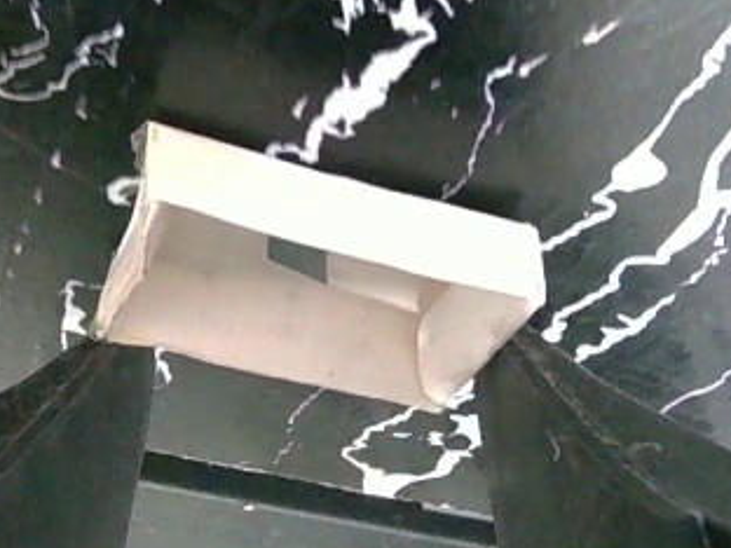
how much further back is pixel 279,291 compared to pixel 120,127
In cm, please.

2 centimeters more distance.

In terms of depth, which comes first from the camera: pixel 699,425 or pixel 92,396?

Pixel 92,396, I think.

what is distance between pixel 279,291 and pixel 699,425
In cm, please.

Close to 9 centimeters.

Is it more than 7 centimeters from the camera to pixel 570,471?

yes

